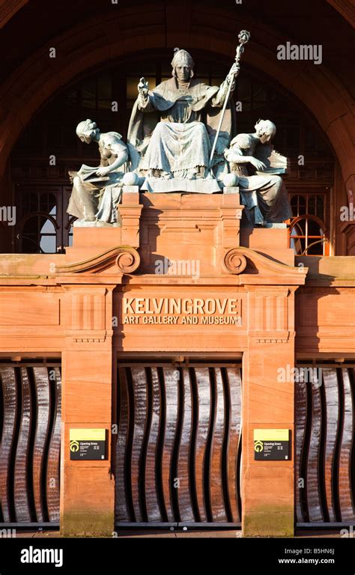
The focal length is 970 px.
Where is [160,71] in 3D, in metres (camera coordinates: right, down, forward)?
(-0.47, -6.00, 26.86)

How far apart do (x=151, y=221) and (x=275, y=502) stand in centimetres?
523

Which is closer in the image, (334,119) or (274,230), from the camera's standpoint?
(274,230)

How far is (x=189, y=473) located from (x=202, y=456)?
39cm

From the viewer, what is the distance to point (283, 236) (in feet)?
55.3

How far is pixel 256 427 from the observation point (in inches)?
645

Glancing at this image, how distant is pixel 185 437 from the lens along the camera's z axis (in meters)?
17.5

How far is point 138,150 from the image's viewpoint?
59.1ft

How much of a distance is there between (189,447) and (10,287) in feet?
14.2

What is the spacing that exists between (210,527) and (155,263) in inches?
188

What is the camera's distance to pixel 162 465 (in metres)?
17.5

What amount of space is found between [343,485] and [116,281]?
18.6ft

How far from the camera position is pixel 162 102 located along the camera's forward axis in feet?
59.7

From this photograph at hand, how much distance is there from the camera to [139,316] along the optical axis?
1650 centimetres

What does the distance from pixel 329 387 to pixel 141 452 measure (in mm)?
3650

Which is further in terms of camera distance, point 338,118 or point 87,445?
point 338,118

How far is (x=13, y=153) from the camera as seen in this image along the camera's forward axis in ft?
87.7

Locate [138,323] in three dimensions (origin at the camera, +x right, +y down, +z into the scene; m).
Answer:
(-0.66, 0.61, 16.48)

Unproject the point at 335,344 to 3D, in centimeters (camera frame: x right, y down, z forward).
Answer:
(274, 100, 1684)

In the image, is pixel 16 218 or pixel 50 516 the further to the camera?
pixel 16 218

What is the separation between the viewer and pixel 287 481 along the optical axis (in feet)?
53.6
